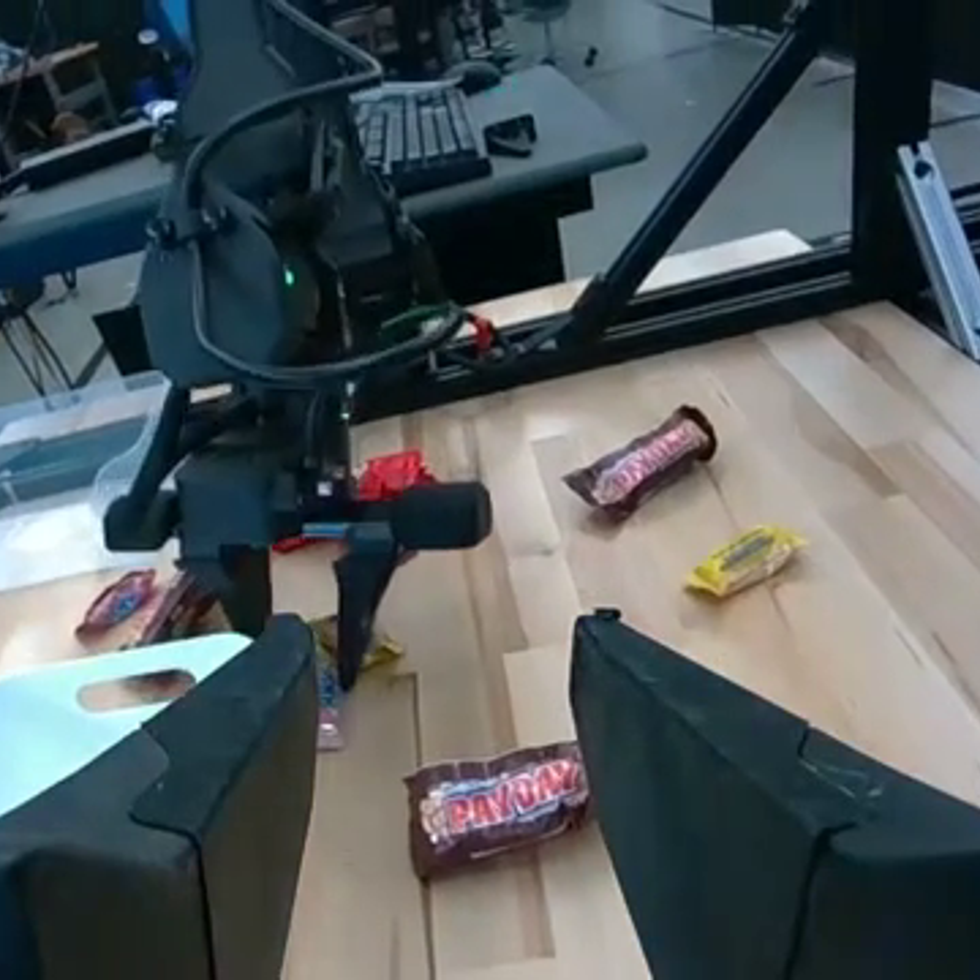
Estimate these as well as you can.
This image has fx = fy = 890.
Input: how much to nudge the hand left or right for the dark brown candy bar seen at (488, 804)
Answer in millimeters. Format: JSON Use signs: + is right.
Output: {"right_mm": 36}
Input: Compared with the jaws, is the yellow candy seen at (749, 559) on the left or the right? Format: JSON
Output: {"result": "right"}
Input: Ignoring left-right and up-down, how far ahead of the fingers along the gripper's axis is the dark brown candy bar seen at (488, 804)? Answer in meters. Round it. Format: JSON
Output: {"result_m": 0.18}
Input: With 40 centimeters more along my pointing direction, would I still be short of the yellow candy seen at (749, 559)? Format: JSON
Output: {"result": false}
